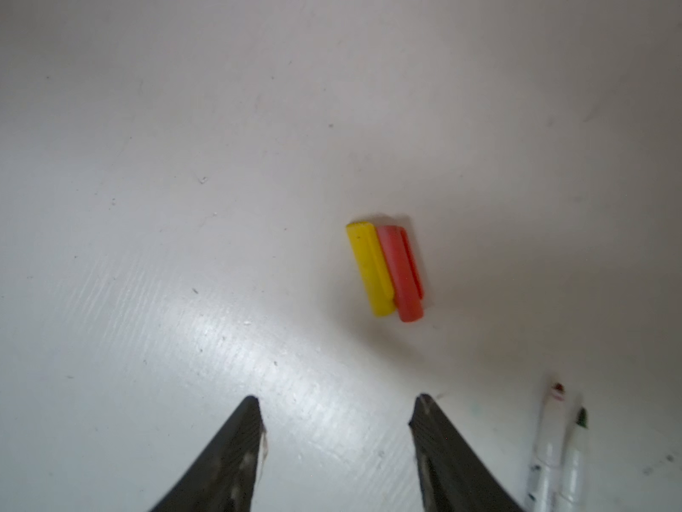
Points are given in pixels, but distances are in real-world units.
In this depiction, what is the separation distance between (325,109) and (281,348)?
0.112m

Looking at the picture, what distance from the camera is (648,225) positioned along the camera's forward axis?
0.124 meters

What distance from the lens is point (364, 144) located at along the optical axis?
0.136 m

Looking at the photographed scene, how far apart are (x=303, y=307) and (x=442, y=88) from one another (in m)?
0.117

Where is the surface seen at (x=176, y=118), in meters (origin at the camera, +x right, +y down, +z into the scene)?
(-0.085, -0.067, 0.146)

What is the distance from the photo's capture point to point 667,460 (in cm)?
12.8

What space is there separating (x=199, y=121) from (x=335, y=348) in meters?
0.128

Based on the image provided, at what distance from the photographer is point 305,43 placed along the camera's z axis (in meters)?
0.137

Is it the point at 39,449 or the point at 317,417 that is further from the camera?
the point at 39,449

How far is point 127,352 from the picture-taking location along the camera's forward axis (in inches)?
6.13

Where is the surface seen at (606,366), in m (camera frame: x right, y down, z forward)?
(0.116, 0.045, 0.128)

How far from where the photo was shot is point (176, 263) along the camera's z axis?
0.490ft

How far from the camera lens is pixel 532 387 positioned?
0.132 m

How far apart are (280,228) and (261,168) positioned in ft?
0.097

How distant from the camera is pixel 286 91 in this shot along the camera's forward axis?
139 mm

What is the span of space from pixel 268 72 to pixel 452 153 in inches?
3.79

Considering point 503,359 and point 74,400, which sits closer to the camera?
point 503,359

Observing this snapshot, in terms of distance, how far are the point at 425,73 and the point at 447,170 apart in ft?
0.143

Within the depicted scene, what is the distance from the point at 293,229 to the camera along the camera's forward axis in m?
0.141

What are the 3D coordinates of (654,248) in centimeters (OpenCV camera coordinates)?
(13.4, -0.3, 12.4)

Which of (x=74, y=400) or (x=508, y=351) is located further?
(x=74, y=400)
